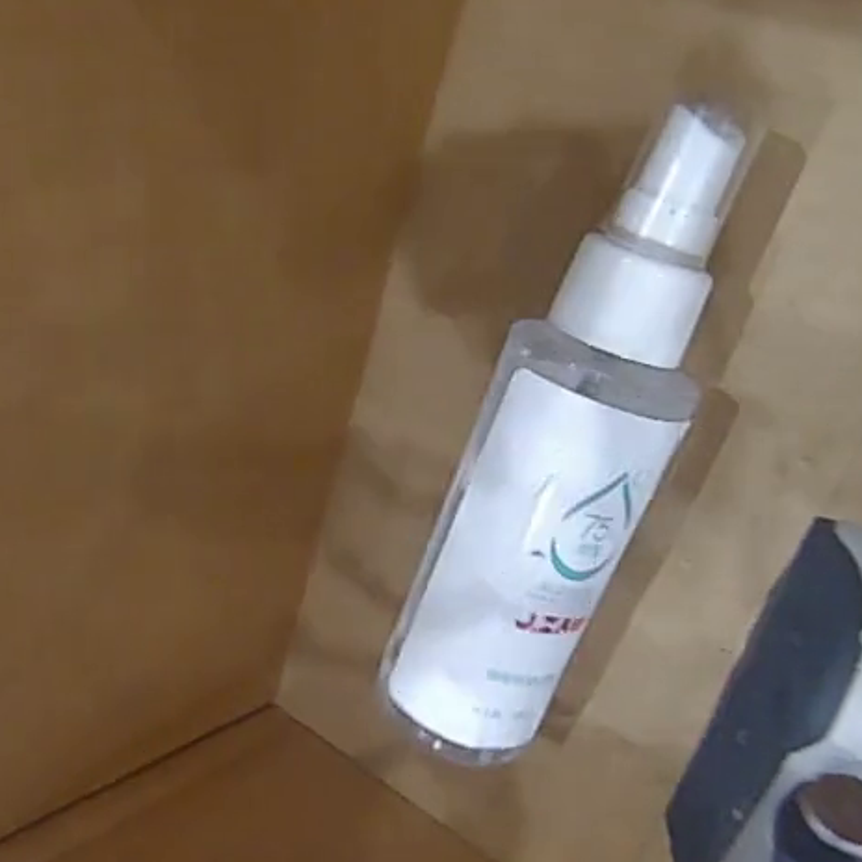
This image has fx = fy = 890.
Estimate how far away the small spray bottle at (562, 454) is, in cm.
16.8
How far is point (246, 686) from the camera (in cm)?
25.8
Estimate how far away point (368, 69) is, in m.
0.178
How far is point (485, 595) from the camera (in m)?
0.174
